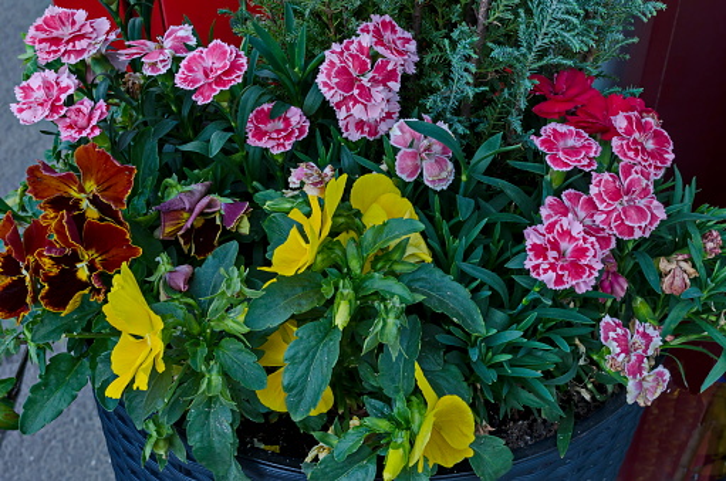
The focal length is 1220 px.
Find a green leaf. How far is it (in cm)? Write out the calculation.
Position in the image: (310, 366)
Edge pixels: (293, 419), (324, 319)
Span in the image = √((324 - 293)² + (419 - 319)²) = 105 px
Actual span ≈ 5.0 cm
Depth = focal length · actual span / span in the image = 1220 · 5.0 / 105 = 58.1 cm
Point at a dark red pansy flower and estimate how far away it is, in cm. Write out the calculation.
Position in the image: (83, 189)
Edge pixels: (29, 190), (132, 183)
Span in the image = √((132 - 29)² + (190 - 183)²) = 103 px
Actual span ≈ 5.4 cm
Depth = focal length · actual span / span in the image = 1220 · 5.4 / 103 = 64.0 cm
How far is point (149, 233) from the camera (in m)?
0.664
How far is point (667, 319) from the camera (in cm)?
65.9
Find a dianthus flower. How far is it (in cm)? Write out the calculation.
Position in the image: (67, 36)
Edge pixels: (26, 39), (108, 31)
Span in the image = √((108 - 26)² + (39 - 31)²) = 82 px
Actual span ≈ 4.8 cm
Depth = focal length · actual span / span in the image = 1220 · 4.8 / 82 = 71.4 cm
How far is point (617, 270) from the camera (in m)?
0.679
